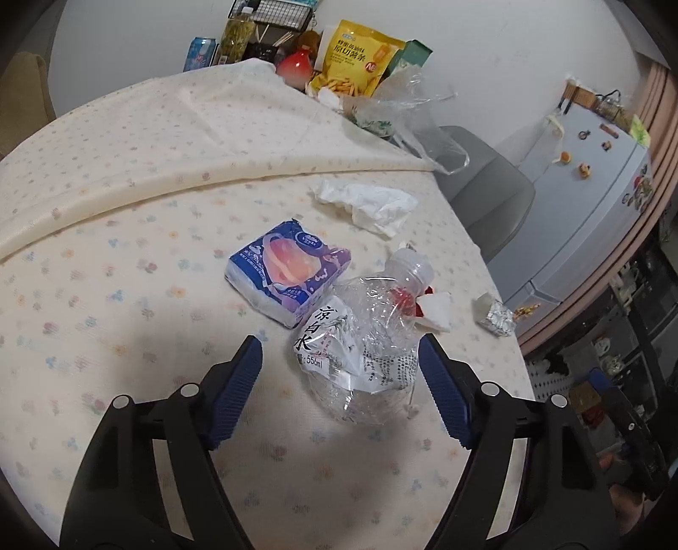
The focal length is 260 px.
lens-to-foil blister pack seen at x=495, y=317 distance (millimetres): 220
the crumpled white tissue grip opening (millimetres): 41
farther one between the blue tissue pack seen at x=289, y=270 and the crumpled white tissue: crumpled white tissue
